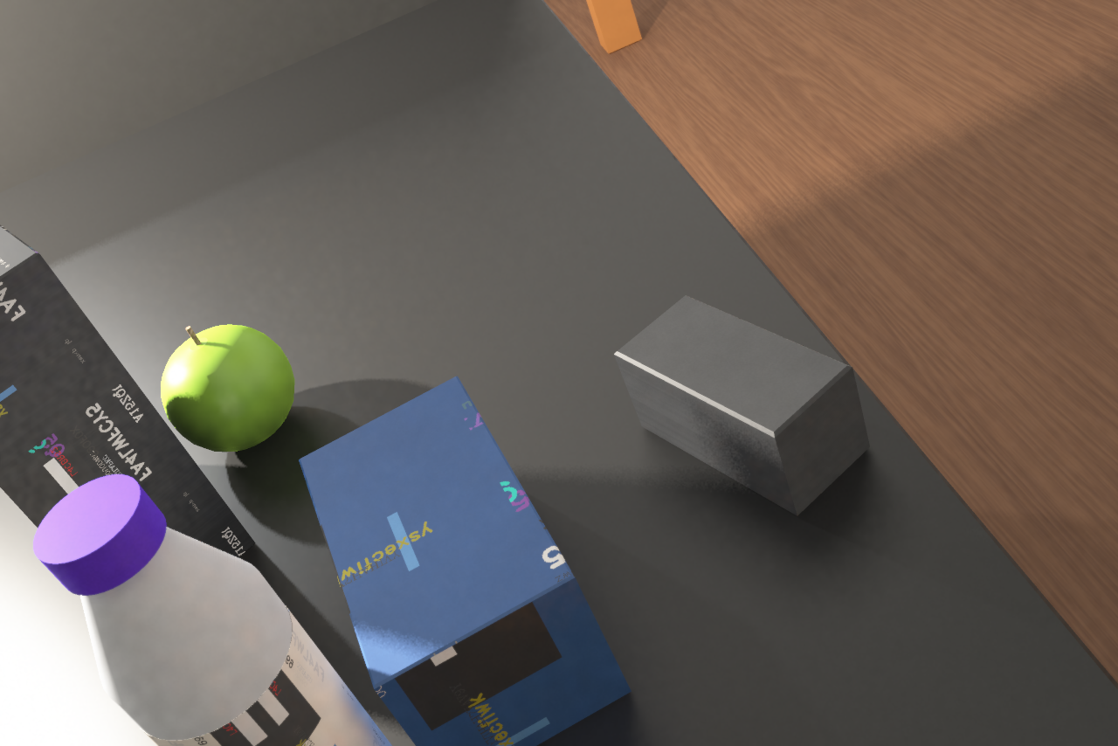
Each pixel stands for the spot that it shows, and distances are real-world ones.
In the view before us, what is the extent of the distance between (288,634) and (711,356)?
19.5cm

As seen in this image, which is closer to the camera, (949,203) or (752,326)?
(752,326)

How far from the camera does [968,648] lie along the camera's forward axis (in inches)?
14.39

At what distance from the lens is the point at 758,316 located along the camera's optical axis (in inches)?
20.55

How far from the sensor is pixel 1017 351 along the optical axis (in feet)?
4.626

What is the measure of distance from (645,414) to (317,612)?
6.22 inches

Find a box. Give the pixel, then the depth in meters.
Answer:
(456, 581), 0.369 meters

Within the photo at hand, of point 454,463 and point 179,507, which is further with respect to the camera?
point 179,507

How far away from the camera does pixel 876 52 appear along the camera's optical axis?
206.4cm

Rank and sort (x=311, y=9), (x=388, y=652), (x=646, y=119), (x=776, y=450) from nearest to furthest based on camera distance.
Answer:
1. (x=388, y=652)
2. (x=776, y=450)
3. (x=311, y=9)
4. (x=646, y=119)

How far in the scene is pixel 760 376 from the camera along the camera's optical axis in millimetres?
425

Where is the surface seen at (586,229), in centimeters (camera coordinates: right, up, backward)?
(1.5, 7.8, -62.4)

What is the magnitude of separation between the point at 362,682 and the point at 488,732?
0.078 metres

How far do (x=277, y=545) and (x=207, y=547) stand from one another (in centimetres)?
19.5

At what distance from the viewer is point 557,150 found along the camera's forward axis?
27.61 inches

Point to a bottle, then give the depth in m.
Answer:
(192, 631), 0.303 m

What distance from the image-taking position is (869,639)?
37.9cm

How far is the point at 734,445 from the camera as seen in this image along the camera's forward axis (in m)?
0.430

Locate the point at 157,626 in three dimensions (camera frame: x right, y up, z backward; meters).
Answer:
(-0.105, -0.066, -0.299)
